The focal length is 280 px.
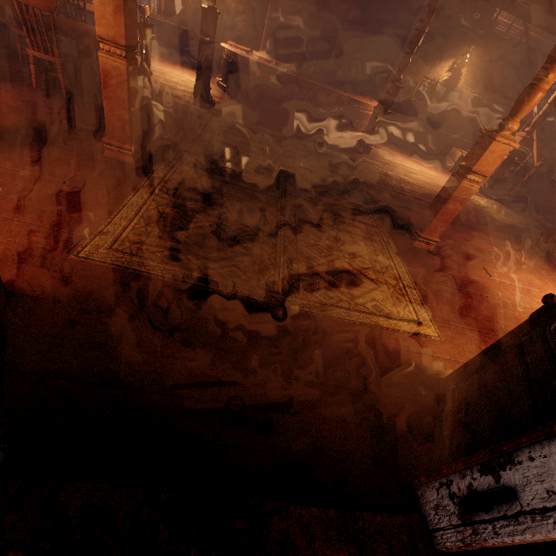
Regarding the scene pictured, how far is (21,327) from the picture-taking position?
1.74 m

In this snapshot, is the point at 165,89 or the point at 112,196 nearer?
the point at 112,196

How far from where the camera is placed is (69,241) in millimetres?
2355

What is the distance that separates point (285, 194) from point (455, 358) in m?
3.02

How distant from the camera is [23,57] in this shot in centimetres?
481

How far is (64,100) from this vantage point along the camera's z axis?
4375mm

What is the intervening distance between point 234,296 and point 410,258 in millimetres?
2788

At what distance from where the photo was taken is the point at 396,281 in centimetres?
339

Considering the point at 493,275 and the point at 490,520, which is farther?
the point at 493,275

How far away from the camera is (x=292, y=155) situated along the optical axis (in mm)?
5598

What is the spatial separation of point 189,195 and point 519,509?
3.63 m

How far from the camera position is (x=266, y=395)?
74.7 inches

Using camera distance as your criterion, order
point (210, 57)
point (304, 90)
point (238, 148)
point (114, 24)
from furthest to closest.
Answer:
1. point (304, 90)
2. point (210, 57)
3. point (238, 148)
4. point (114, 24)

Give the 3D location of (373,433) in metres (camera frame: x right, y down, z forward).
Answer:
(0.67, 1.08, 1.93)

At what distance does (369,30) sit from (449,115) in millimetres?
3836

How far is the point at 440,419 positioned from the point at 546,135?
1226 cm

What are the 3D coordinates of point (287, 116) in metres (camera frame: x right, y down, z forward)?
(0.27, -4.71, 8.12)

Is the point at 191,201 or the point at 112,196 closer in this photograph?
the point at 112,196

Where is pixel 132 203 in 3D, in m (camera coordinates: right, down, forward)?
(-1.55, -0.79, 2.96)

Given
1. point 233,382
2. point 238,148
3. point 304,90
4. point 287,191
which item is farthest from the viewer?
point 304,90

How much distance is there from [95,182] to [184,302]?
6.49ft

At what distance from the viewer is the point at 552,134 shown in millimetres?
9242

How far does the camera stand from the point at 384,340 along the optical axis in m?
2.63
